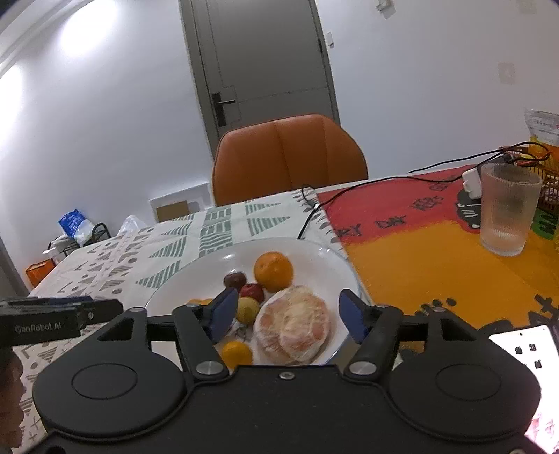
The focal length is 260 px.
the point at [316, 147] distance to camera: 80.4 centimeters
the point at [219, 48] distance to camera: 135.3 centimeters
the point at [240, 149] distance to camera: 75.8 centimeters
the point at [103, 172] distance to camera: 154.8 centimeters
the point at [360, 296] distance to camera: 19.7 centimeters
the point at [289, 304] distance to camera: 22.7 centimeters
